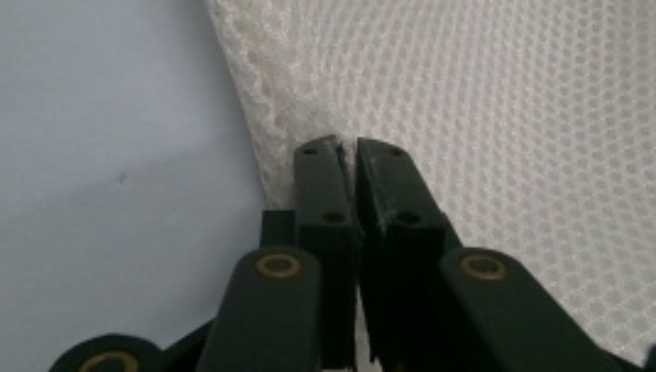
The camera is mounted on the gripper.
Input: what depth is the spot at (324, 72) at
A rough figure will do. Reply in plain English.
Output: From where the picture was taken, the spot at (324, 72) is about 0.11 meters away.
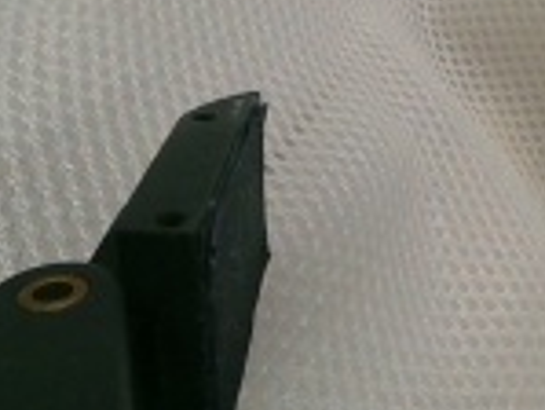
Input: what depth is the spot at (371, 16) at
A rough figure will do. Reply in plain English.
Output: From where the picture was taken, the spot at (371, 16) is about 0.20 meters away.
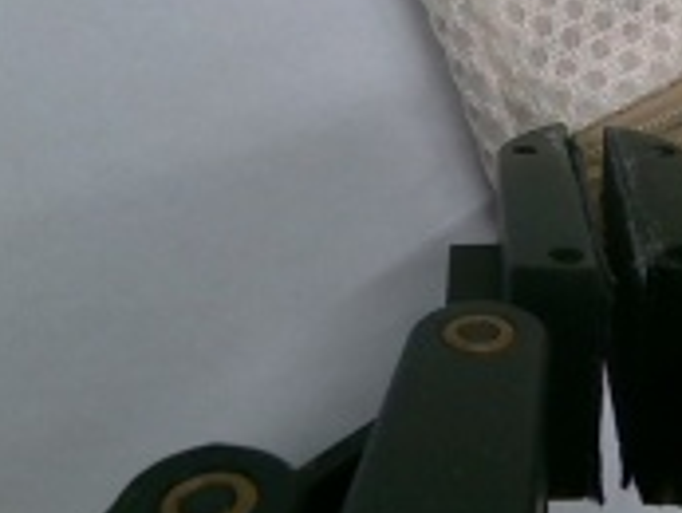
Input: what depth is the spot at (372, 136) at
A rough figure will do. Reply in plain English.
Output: From where the picture was taken, the spot at (372, 136) is about 0.13 meters away.
